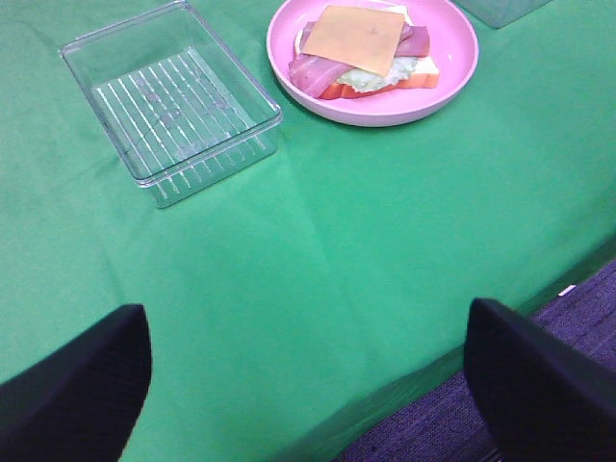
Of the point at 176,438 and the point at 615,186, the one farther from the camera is the point at 615,186.
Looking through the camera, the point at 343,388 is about 33.5 cm away.
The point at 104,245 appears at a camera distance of 39.1 cm.
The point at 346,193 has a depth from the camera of 41.8 cm.
